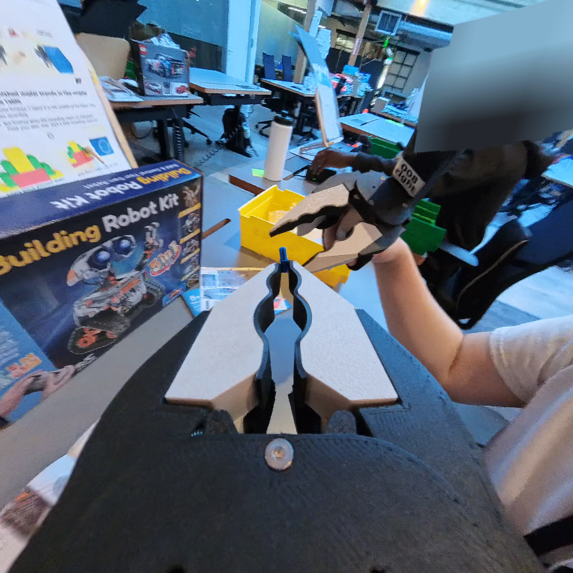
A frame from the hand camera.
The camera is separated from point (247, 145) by 129in.
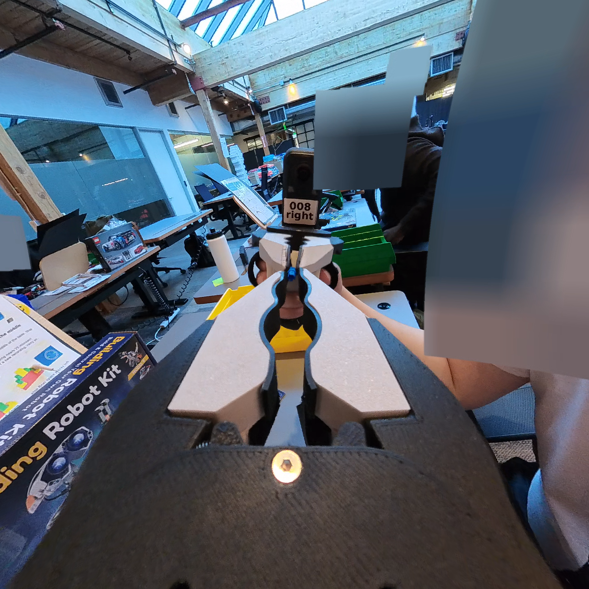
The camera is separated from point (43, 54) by 141in.
